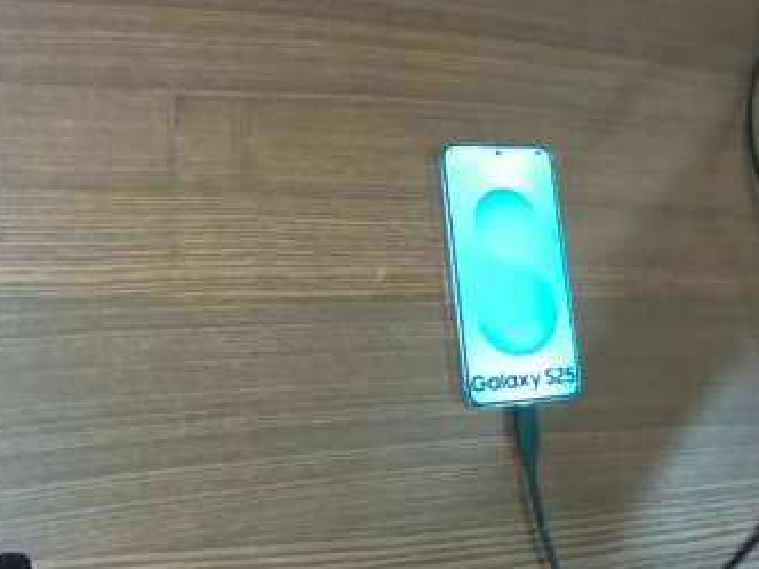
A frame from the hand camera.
Operator: If the phone slid sideways at a constant speed, which way, right or left, would get it out of the photo later?
A. right B. left
Robot: B.
Operator: Laying a cloth over one half of the frame, left or right, which half leaves the phone covered?
A. right B. left
Robot: A.
